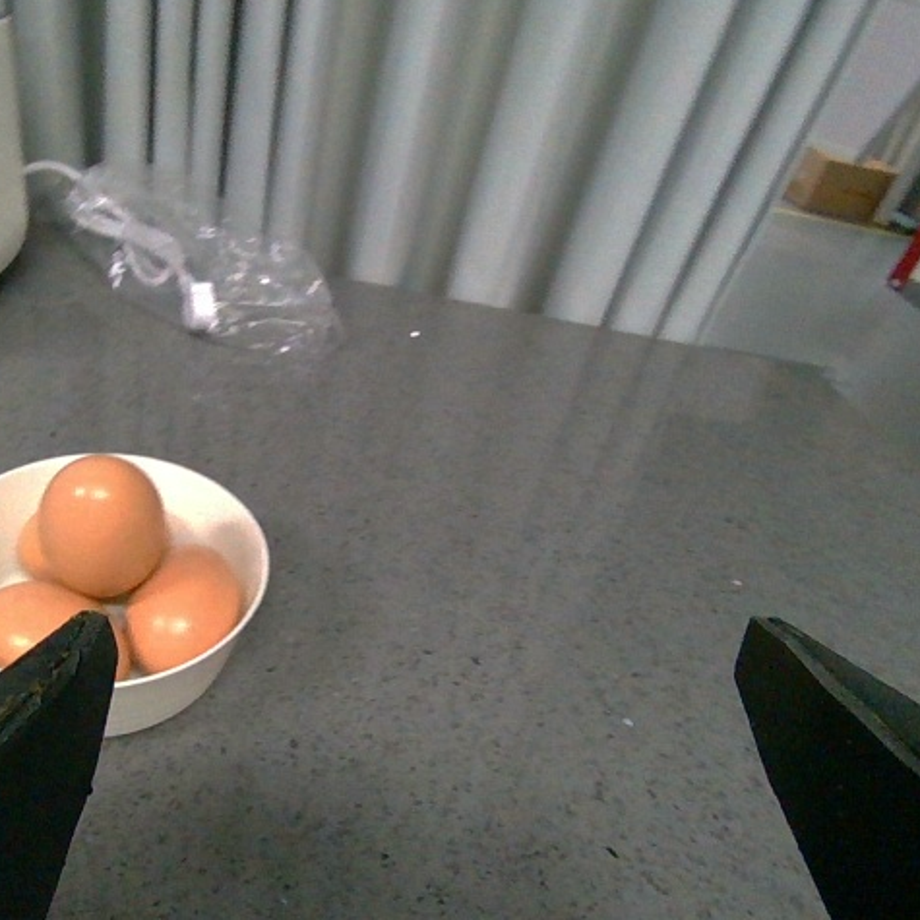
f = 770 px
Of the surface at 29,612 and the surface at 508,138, the surface at 29,612 is lower.
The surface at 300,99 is thirteen centimetres above the work surface.
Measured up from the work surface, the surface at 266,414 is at zero centimetres.
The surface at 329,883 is zero centimetres above the work surface.
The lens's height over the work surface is twenty-four centimetres.
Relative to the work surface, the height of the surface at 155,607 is four centimetres.
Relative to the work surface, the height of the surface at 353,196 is six centimetres.
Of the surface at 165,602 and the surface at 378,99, the surface at 378,99 is higher.
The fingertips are seventeen centimetres off the work surface.
